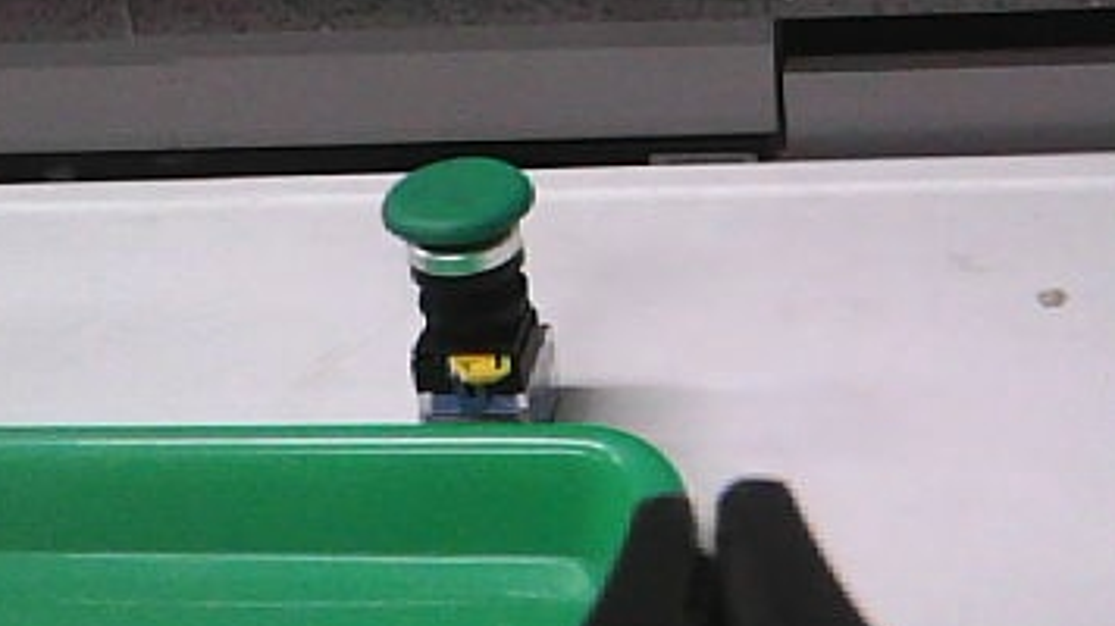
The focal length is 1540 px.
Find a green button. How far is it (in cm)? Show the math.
Location: (461, 205)
Edges: (383, 203), (530, 203)
Apparent span = 530 - 383 = 147 px
Actual span ≈ 3.7 cm
Distance from the camera = focal length * actual span / apparent span = 1540 * 3.7 / 147 = 38.8 cm
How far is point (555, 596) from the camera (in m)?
0.368
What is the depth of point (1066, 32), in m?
0.540
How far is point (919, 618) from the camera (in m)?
0.354
